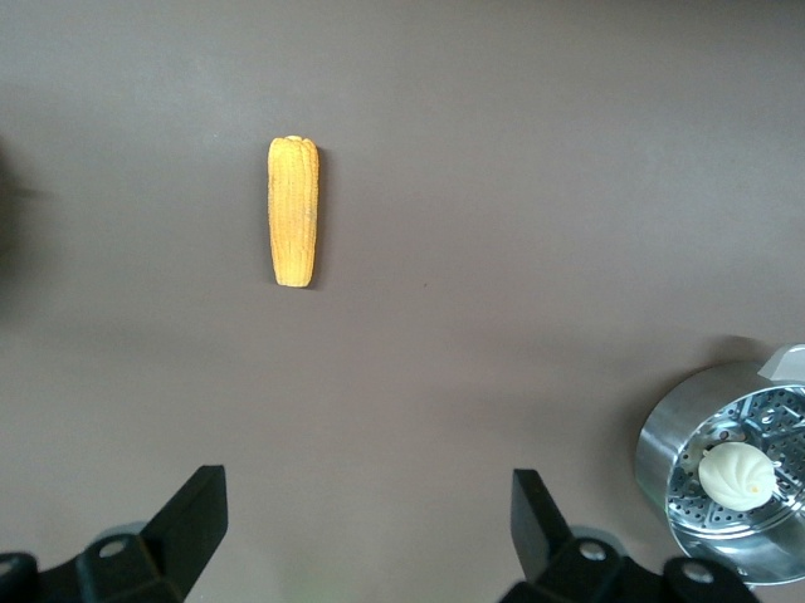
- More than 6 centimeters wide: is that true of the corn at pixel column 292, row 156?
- No.
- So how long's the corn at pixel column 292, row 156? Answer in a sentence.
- The true length of the corn at pixel column 292, row 156, not its pixel size, is 15.3 centimeters.
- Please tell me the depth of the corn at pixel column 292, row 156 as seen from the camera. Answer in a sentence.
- In this image, the depth of the corn at pixel column 292, row 156 is roughly 48.6 centimeters.
